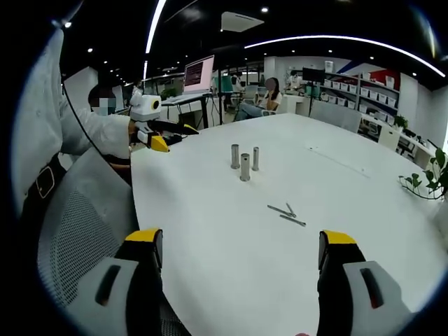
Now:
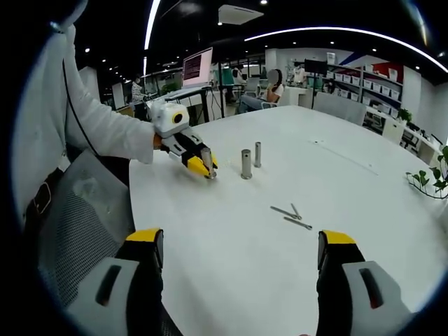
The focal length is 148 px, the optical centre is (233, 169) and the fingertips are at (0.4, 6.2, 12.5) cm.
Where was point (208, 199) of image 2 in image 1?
[209, 198]
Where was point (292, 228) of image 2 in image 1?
[288, 226]
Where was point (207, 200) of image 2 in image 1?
[208, 199]
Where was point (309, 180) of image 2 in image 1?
[303, 183]
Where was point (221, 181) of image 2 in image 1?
[220, 182]
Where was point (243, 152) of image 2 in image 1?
[242, 155]
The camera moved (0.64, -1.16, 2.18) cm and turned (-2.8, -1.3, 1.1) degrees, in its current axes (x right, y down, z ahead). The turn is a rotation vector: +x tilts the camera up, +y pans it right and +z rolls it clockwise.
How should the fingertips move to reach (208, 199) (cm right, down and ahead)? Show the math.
Same point in image 1: (209, 198)
Lens distortion: small
Without the rotation = (209, 198) rotated by (2.8, 1.3, -1.1) degrees = (213, 191)
Parallax in y = 191 - 199 = -8 px, too small to triangulate
Depth by eye ~ 28.4 cm
Right of the camera ~ -4.7 cm
Down from the camera ~ 6.0 cm
From the fingertips = (right, down, depth) - fingertips = (-4.7, 6.0, 28.4) - (0.4, 6.2, 12.5) = (-5.1, -0.2, 15.9) cm
Between the fingers? no
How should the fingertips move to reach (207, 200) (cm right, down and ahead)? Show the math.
Same point in image 1: (208, 199)
Lens distortion: small
Without the rotation = (208, 199) rotated by (2.8, 1.3, -1.1) degrees = (212, 192)
Parallax in y = 192 - 200 = -8 px, too small to triangulate
Depth by eye ~ 28.2 cm
Right of the camera ~ -5.0 cm
Down from the camera ~ 6.1 cm
From the fingertips = (right, down, depth) - fingertips = (-5.0, 6.1, 28.2) - (0.4, 6.2, 12.5) = (-5.4, -0.1, 15.7) cm
Between the fingers? no
